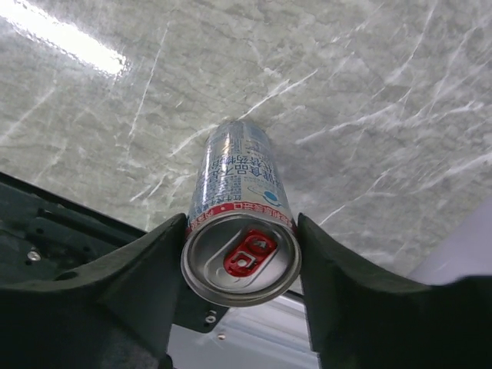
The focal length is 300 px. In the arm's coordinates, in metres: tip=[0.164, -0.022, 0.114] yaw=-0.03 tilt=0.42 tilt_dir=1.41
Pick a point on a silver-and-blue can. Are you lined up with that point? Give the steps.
Silver-and-blue can: at (241, 257)
Spot straight below the gripper: (240, 220)
Offset right in the picture ≈ -0.001 m
Offset up in the picture ≈ -0.001 m
Picture right, in the arm's axes = (cos(yaw), sin(yaw)) = (cos(-0.03), sin(-0.03)) = (1.000, -0.030)
Picture up, in the arm's axes = (-sin(yaw), cos(yaw)) = (0.030, 1.000)
Move = offset right × picture right + offset up × picture up = -0.001 × (1.000, -0.030) + (-0.001) × (0.030, 1.000) = (-0.001, -0.001) m
Goal = tip + move = (0.164, -0.022) + (-0.001, -0.001) = (0.163, -0.023) m
Distance to move = √((-0.001)² + (-0.001)²) = 0.001 m
Lined up (within 0.02 m)? 0.001 < 0.02, so yes
